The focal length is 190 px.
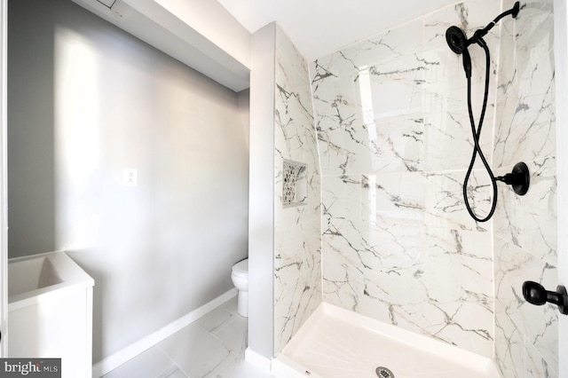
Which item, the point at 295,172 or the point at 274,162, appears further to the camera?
the point at 295,172

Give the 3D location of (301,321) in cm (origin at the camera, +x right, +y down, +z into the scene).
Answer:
(14, 110, 158)

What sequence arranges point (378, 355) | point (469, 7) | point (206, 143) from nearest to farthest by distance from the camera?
point (469, 7) → point (378, 355) → point (206, 143)

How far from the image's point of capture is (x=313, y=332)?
162 centimetres

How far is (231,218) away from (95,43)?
1727 millimetres

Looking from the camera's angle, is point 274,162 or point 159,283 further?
point 159,283

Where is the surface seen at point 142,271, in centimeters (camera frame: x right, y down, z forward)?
(-110, 64, 149)

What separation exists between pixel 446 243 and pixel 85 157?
2518 millimetres

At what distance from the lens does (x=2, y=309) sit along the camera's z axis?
546 mm

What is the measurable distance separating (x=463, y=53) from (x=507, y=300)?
4.65 ft

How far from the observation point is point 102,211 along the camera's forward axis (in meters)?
1.30

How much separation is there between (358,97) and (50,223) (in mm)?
2212

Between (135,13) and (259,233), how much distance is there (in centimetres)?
162

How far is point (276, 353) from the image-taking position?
130 cm

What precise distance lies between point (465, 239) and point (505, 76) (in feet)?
3.30

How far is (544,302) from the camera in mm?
494

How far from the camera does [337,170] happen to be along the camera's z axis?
178 cm

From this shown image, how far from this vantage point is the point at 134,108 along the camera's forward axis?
1433 mm

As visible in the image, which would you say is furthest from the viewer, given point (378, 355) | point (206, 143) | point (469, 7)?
point (206, 143)

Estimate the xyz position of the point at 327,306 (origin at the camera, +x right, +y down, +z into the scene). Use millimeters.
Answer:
(424, 1136, 1842)

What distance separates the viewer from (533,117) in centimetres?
83

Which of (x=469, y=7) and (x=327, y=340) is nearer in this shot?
(x=469, y=7)

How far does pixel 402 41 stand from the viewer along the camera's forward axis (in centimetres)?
133
